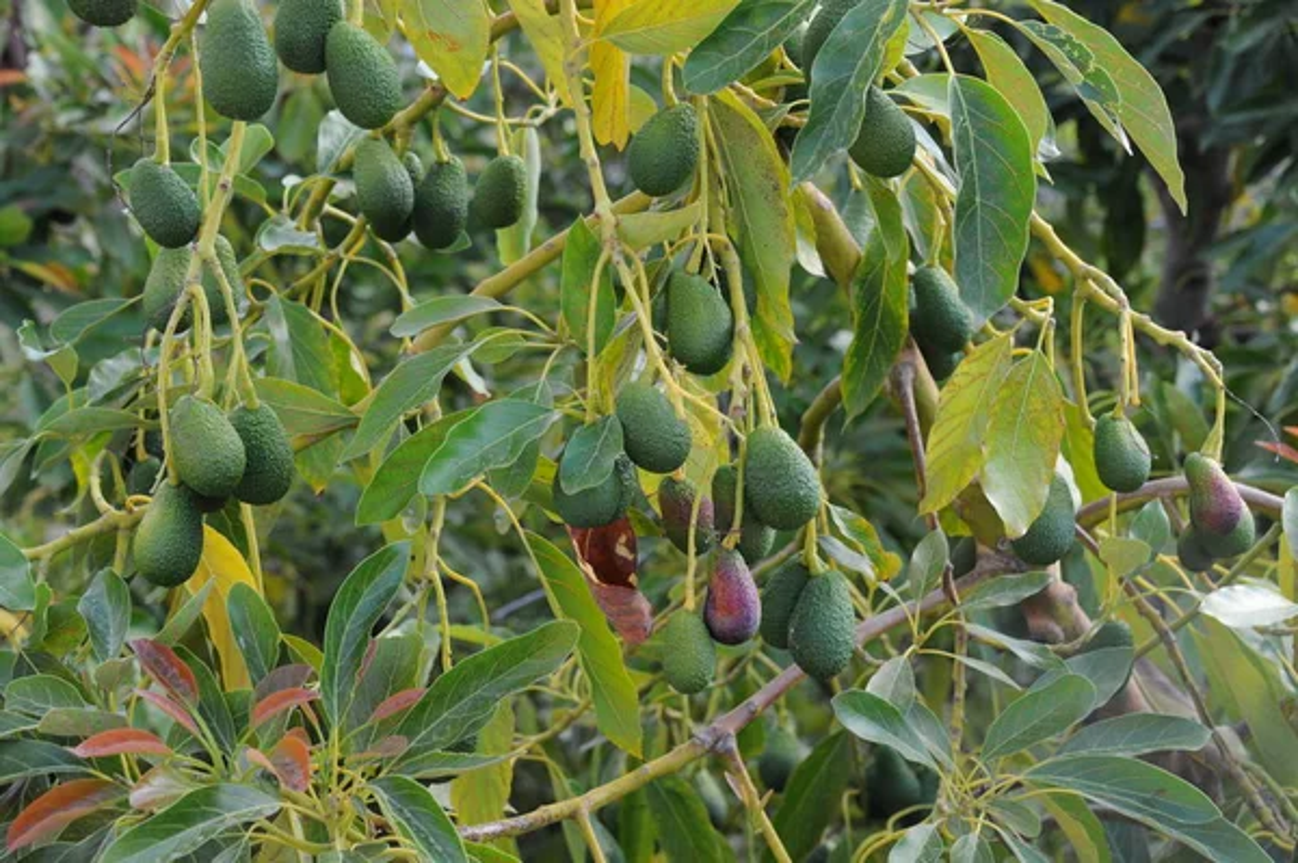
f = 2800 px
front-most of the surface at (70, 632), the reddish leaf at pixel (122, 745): the reddish leaf at pixel (122, 745)
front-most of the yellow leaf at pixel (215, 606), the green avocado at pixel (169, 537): the green avocado
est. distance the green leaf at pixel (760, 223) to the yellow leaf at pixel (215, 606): 0.65 meters
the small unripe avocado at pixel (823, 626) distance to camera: 2.39 meters
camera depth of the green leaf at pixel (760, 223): 2.52 meters
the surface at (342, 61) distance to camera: 2.37 meters
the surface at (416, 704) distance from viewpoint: 2.33 meters
